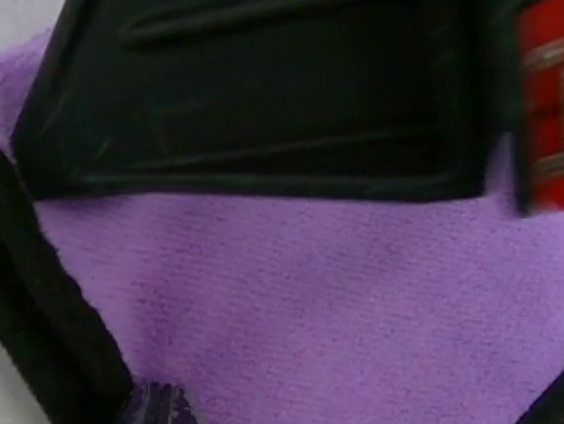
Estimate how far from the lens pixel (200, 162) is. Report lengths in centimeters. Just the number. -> 10
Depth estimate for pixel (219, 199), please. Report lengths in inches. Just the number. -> 6
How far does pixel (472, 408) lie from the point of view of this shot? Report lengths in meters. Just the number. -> 0.18
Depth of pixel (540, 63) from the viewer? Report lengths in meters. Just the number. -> 0.07
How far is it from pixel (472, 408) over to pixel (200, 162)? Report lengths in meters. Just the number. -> 0.11
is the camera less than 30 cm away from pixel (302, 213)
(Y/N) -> Y.
